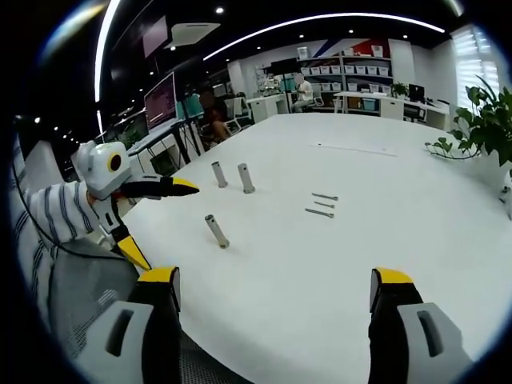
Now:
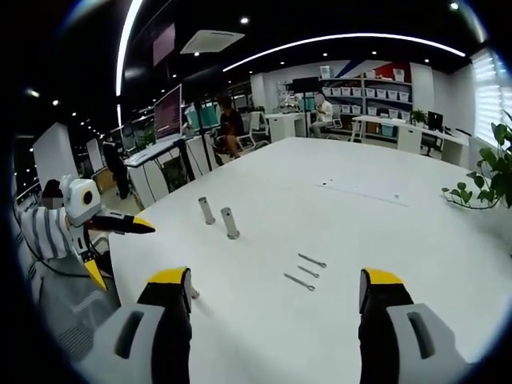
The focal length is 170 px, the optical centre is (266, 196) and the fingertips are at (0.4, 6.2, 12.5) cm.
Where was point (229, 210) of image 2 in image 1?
[245, 165]
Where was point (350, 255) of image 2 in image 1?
[354, 192]
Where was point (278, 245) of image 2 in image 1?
[292, 190]
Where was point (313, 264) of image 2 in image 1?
[326, 199]
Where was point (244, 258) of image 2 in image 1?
[264, 205]
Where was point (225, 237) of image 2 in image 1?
[241, 193]
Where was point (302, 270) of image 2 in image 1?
[318, 204]
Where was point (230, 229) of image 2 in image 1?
[246, 184]
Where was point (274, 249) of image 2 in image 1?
[290, 193]
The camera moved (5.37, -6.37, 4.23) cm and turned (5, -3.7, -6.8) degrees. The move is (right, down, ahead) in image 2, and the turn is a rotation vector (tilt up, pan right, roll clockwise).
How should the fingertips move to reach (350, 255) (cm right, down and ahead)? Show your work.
In image 1: (354, 192)
Lens distortion: too large to triangulate
Depth by eye ≈ 25.2 cm
Right of the camera ≈ 14.2 cm
Down from the camera ≈ 10.1 cm
Offset = (right, down, depth) − fingertips = (14.2, 10.1, 25.2) − (0.4, 6.2, 12.5) = (13.8, 3.9, 12.7) cm
Would closing now pinch that exact spot? no
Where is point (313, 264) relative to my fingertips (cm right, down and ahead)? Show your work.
In image 1: (326, 199)
Lens distortion: too large to triangulate
Depth by eye ≈ 25.3 cm
Right of the camera ≈ 7.6 cm
Down from the camera ≈ 11.1 cm
Offset = (right, down, depth) − fingertips = (7.6, 11.1, 25.3) − (0.4, 6.2, 12.5) = (7.2, 4.9, 12.8) cm
Would closing now pinch that exact spot? no
